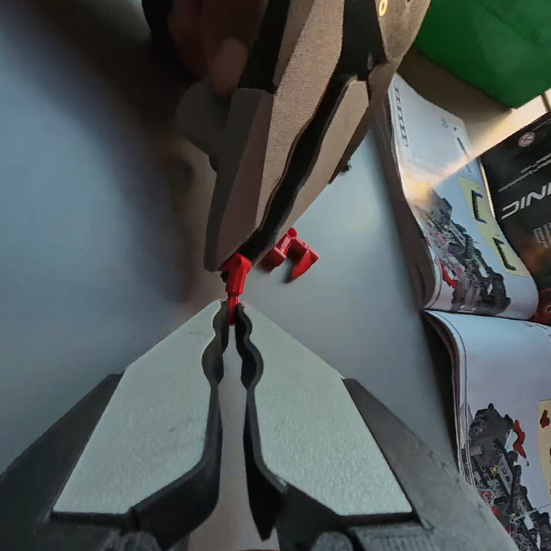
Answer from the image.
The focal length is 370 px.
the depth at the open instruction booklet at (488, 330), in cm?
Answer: About 25.4 cm
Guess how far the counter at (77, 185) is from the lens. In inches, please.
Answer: About 6.1 in
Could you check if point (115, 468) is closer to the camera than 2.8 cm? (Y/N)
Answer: N
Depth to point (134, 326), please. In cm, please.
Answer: About 14.2 cm
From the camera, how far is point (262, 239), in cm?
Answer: About 16.0 cm
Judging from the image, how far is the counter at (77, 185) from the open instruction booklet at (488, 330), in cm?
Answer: About 24.9 cm
